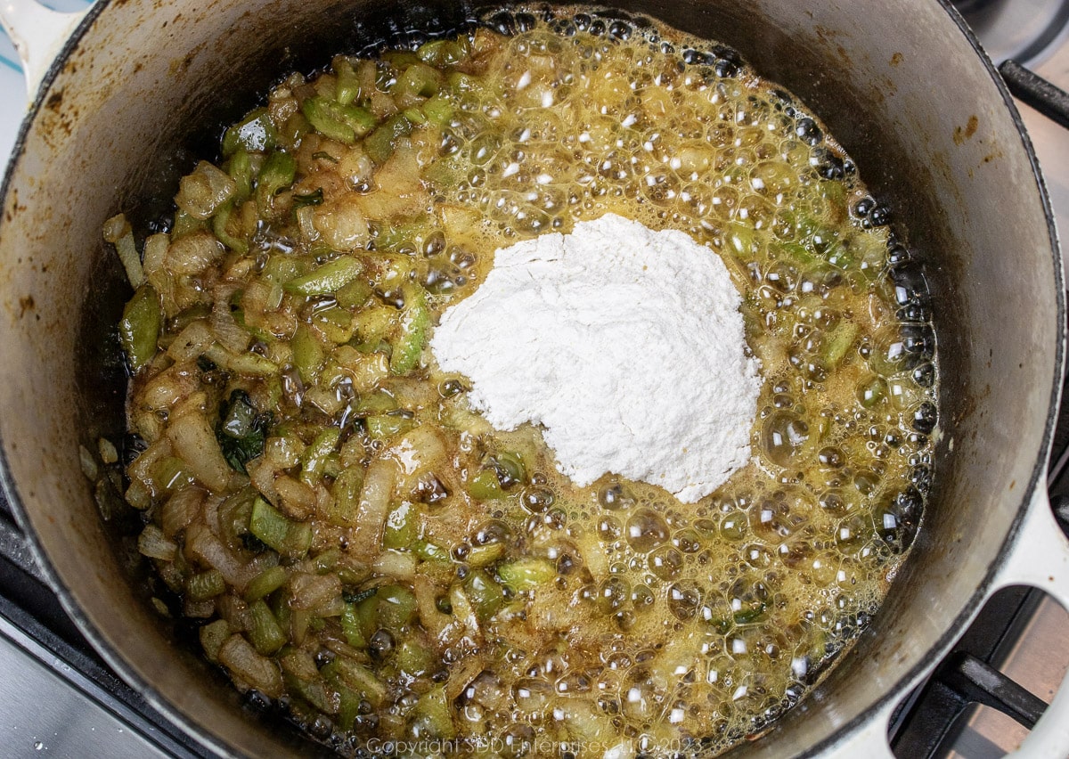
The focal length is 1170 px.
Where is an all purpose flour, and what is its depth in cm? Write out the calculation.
Location: (614, 355)
Endpoints: (476, 290), (752, 419)
Size in the image = sqrt((752 - 476)^2 + (419 - 290)^2) = 305 px
Actual size ≈ 7.2 cm
Distance = focal length * actual size / size in the image = 1170 * 7.2 / 305 = 27.6 cm
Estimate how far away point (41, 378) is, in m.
0.255
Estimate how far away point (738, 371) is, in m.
0.279
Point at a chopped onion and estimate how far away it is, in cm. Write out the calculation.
Location: (373, 508)
Endpoints: (362, 558), (385, 459)
Size in the image = sqrt((385 - 362)^2 + (558 - 459)^2) = 102 px
Actual size ≈ 2.4 cm
Distance = focal length * actual size / size in the image = 1170 * 2.4 / 102 = 27.5 cm
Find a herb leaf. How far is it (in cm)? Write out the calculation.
Location: (240, 429)
Endpoints: (240, 390), (242, 474)
Size in the image = sqrt((242 - 240)^2 + (474 - 390)^2) = 84 px
Actual size ≈ 2.0 cm
Distance = focal length * actual size / size in the image = 1170 * 2.0 / 84 = 27.9 cm
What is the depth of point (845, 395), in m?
0.288
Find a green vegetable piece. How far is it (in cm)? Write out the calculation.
Location: (412, 331)
Endpoints: (402, 373), (420, 288)
Size in the image = sqrt((420 - 402)^2 + (373 - 288)^2) = 87 px
Actual size ≈ 2.1 cm
Distance = focal length * actual size / size in the image = 1170 * 2.1 / 87 = 28.2 cm
